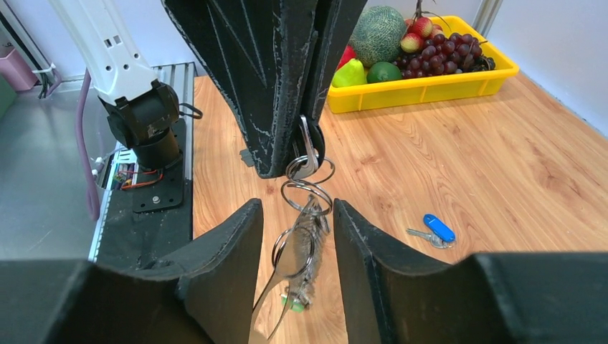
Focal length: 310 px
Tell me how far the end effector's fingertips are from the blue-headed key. 0.333 m
